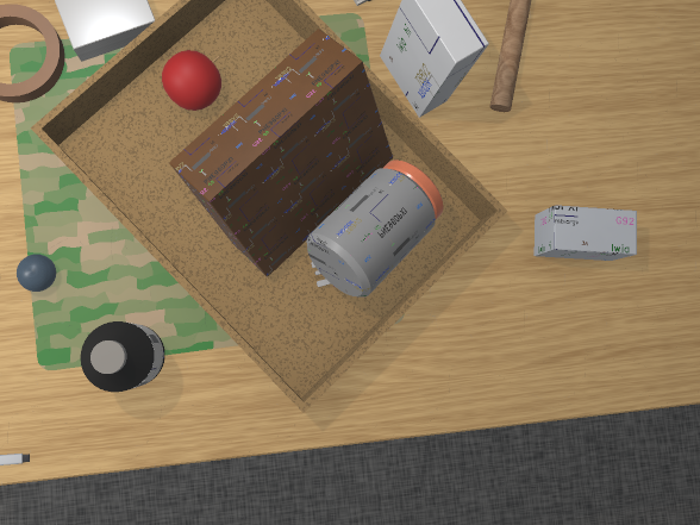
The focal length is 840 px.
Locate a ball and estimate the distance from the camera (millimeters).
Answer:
[36, 273], 867 millimeters

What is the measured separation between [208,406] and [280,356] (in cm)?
9.4

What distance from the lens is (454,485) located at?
1.648 meters

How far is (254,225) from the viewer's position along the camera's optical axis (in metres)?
0.818

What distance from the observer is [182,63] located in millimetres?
877

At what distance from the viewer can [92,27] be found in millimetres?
896

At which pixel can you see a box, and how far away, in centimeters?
(288, 151), 78.0 centimeters

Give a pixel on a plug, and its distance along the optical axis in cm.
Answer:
(6, 460), 88.0 cm

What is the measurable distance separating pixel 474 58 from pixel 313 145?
179mm

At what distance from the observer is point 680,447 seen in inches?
66.98

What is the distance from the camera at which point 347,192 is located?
0.904m

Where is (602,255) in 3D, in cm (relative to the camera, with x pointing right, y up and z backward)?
(27.9, 0.8, -92.6)

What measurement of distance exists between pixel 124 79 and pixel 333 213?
0.284m

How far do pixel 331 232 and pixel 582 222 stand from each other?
282 millimetres

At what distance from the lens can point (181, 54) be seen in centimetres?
88.7

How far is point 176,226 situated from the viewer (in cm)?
92.2

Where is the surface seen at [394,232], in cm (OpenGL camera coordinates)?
(4.4, 3.0, -83.0)
